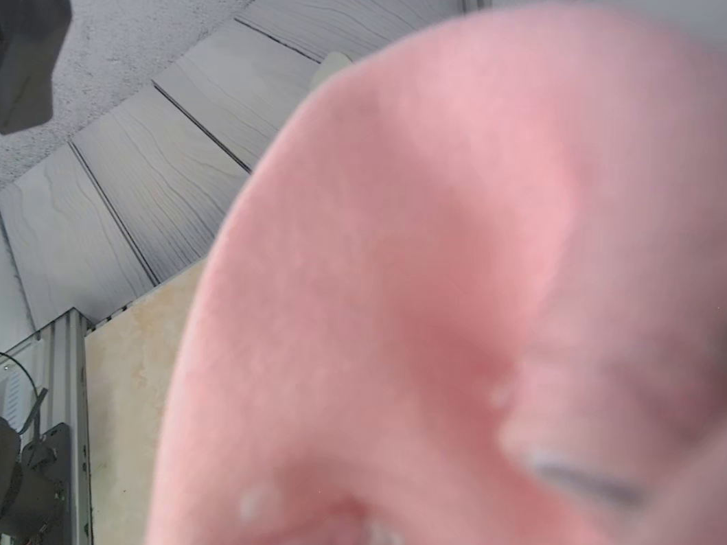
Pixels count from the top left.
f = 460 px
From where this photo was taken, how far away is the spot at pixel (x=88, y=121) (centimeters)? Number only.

52.0

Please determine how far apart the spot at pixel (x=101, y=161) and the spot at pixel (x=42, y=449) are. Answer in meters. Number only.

0.347

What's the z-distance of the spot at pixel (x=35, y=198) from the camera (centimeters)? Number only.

53.0

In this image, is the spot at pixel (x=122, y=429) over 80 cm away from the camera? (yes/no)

no

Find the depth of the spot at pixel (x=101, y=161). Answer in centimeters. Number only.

55.2

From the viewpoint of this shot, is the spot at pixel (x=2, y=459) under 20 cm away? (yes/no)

no

